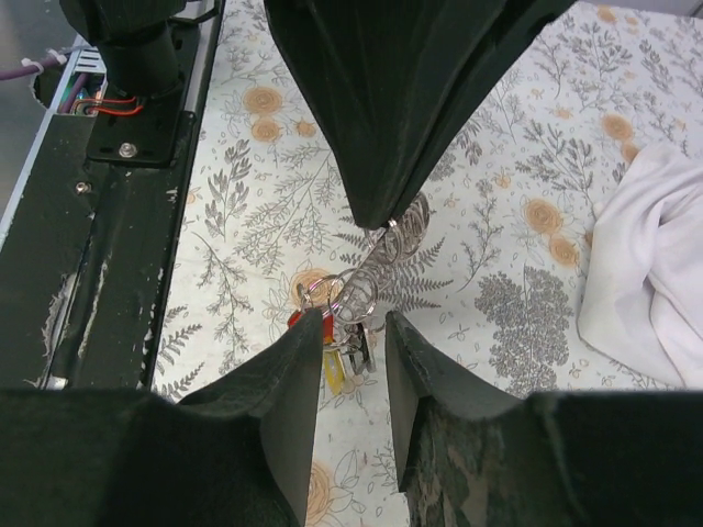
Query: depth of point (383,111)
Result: 11.8 cm.
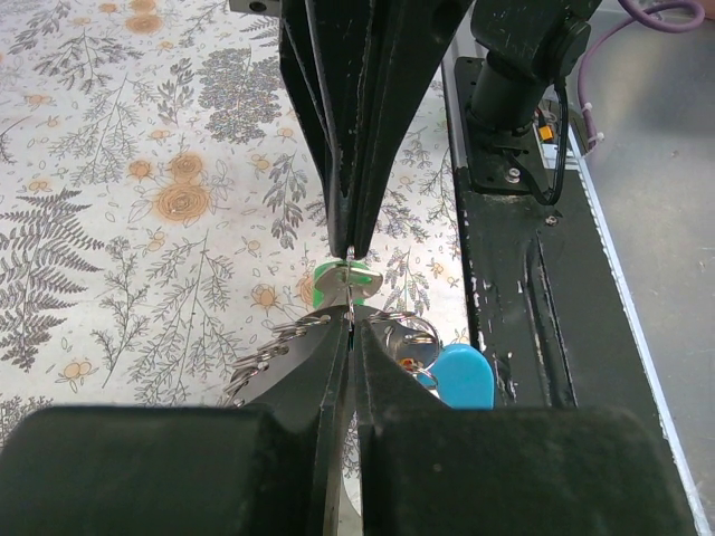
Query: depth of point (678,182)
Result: 41.4 cm.
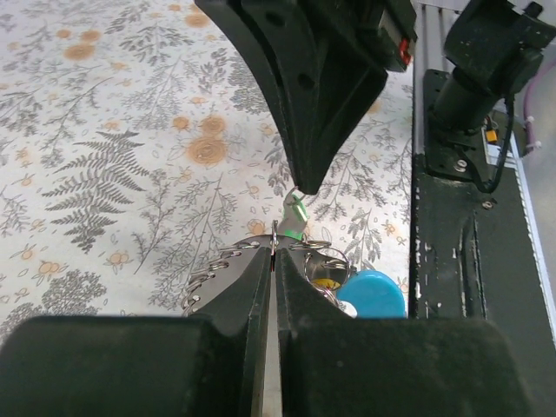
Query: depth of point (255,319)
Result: 7.5 cm.
